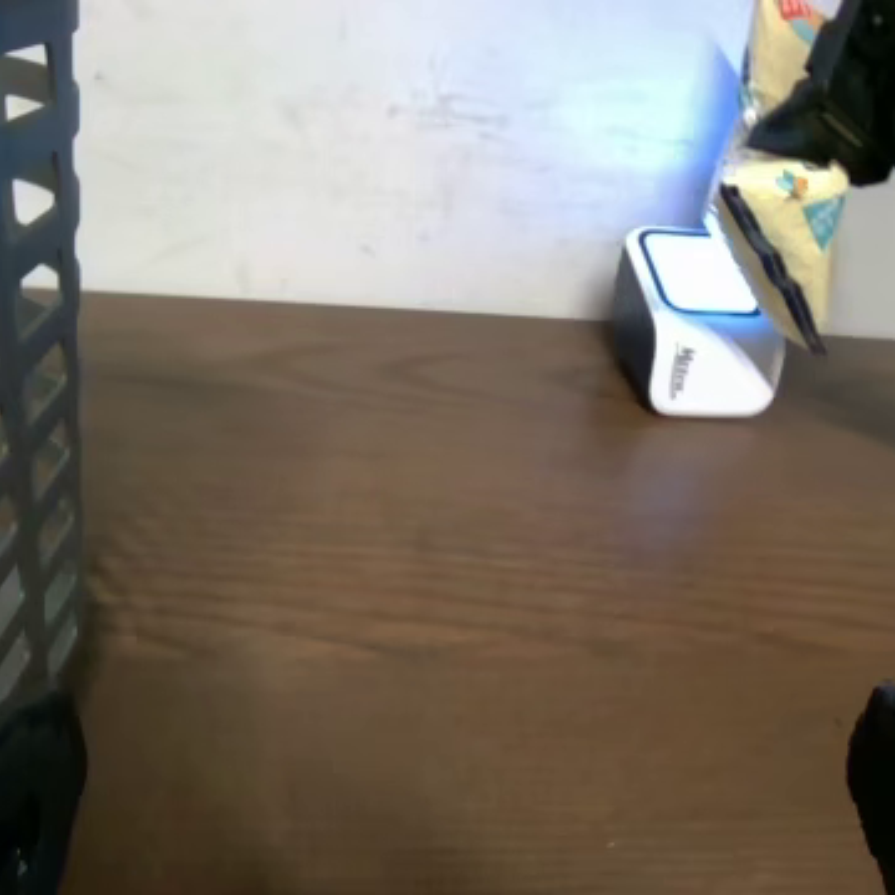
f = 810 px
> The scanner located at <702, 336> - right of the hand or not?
Yes
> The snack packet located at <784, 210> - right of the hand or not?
Yes
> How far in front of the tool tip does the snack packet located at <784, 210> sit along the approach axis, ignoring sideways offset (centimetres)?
Roughly 35.3 centimetres.
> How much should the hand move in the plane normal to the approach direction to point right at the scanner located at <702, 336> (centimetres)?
You'd move 14.2 centimetres right and 7.7 centimetres down.
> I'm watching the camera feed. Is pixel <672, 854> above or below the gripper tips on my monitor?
In the photo, pixel <672, 854> is below the gripper tips.
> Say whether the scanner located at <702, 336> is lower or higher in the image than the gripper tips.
The scanner located at <702, 336> is higher in the image.
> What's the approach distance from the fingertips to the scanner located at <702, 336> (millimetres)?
The scanner located at <702, 336> is 385 millimetres ahead.
